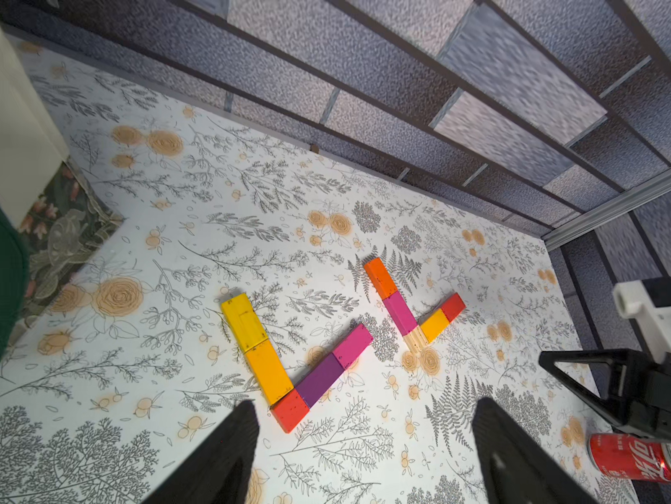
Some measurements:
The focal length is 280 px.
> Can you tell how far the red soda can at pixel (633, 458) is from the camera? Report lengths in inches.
Roughly 17.1 inches.
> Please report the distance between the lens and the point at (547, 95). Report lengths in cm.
Roughly 46.0 centimetres.
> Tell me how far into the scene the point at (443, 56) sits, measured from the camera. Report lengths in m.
Estimated at 0.416 metres.
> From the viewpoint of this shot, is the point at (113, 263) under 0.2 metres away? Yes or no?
no
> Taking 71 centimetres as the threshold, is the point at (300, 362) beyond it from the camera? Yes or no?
no
